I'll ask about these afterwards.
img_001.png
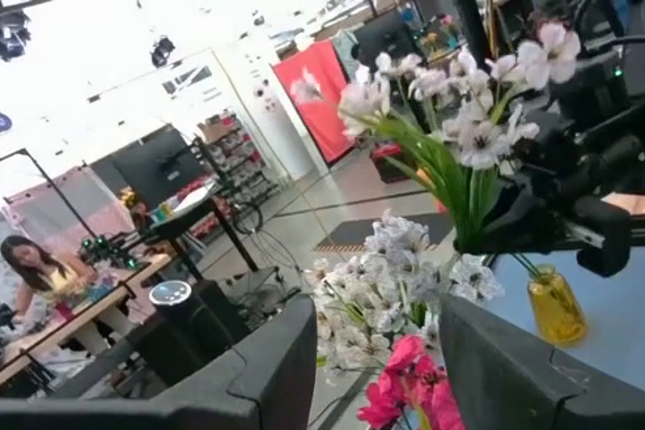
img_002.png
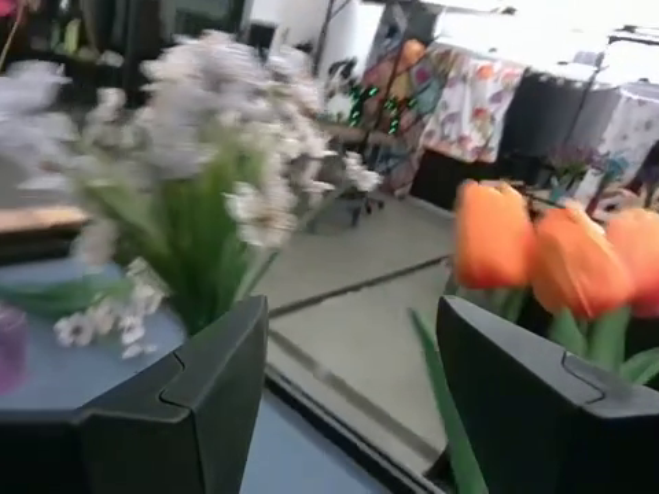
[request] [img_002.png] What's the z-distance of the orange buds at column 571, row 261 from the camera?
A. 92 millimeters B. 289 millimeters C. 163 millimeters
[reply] C
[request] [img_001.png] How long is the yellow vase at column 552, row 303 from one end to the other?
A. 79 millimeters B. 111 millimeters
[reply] B
